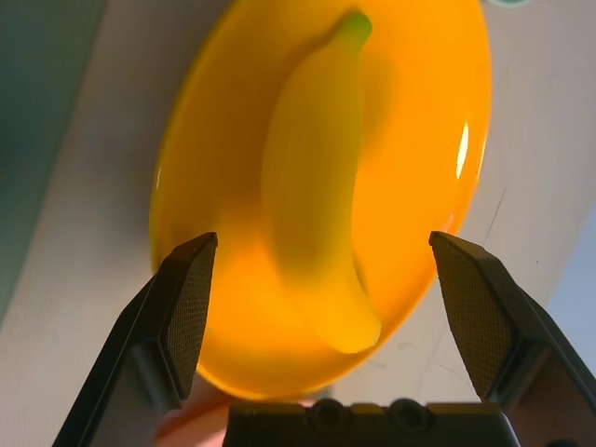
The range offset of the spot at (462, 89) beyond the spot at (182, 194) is 8 centimetres.
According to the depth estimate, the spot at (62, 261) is 12 centimetres from the camera.
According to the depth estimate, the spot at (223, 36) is 12 centimetres from the camera.
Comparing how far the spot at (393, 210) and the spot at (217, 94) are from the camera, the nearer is the spot at (217, 94).
